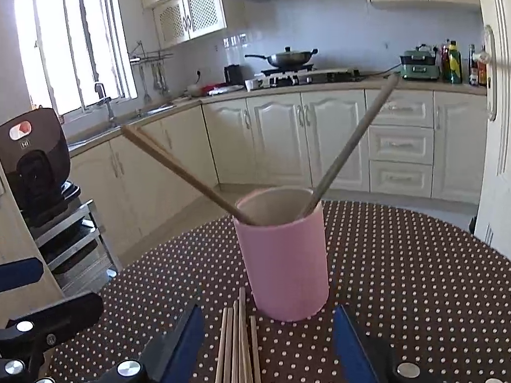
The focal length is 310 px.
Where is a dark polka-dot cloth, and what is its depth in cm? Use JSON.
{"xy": [455, 308], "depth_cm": 25.6}
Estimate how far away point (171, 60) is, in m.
2.36
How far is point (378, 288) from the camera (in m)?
0.30
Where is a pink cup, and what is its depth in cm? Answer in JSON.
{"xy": [283, 252], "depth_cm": 24.4}
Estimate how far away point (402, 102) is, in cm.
144.6
